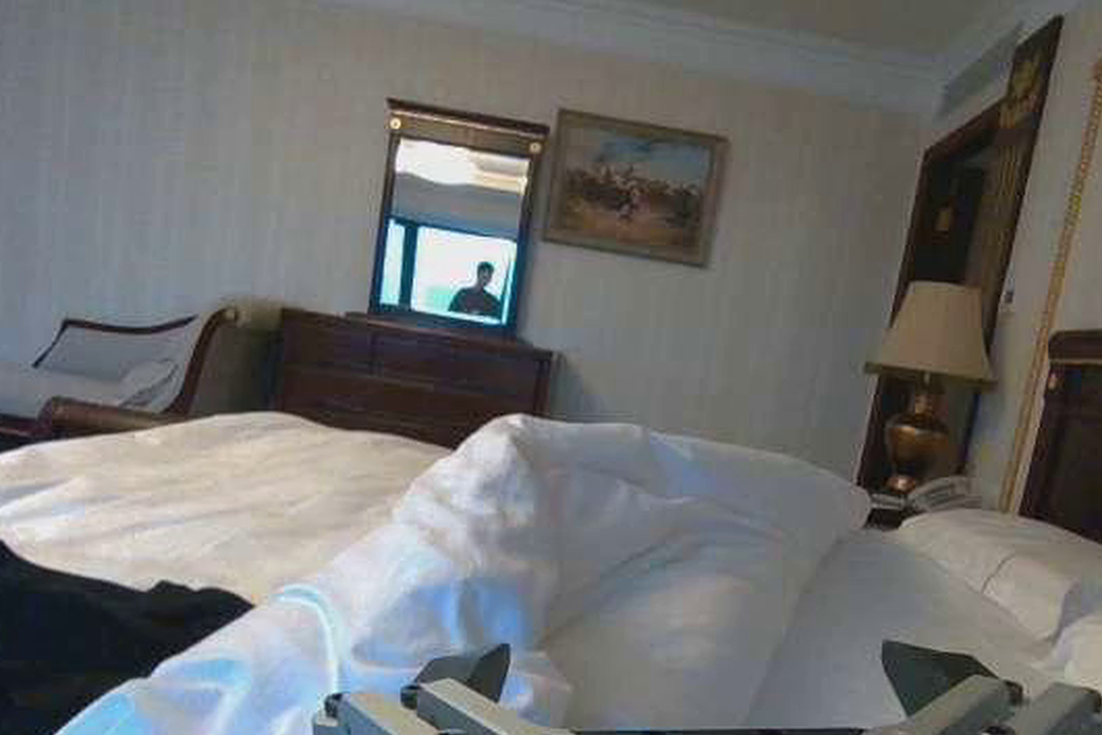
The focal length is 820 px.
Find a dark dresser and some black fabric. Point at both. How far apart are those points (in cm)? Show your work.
Dark dresser: pixel (355, 372), depth ≈ 350.3 cm
Black fabric: pixel (65, 636), depth ≈ 60.7 cm
Offset in the image plane ≈ 98.6 cm
Depth offset = 350.3 − 60.7 = 289.6 cm
Distance = √(offset in the image plane² + depth offset²) = √(98.6² + 289.6²) = 305.9 cm
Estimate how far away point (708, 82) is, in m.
3.822
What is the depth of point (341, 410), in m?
3.524
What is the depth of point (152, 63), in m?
3.748
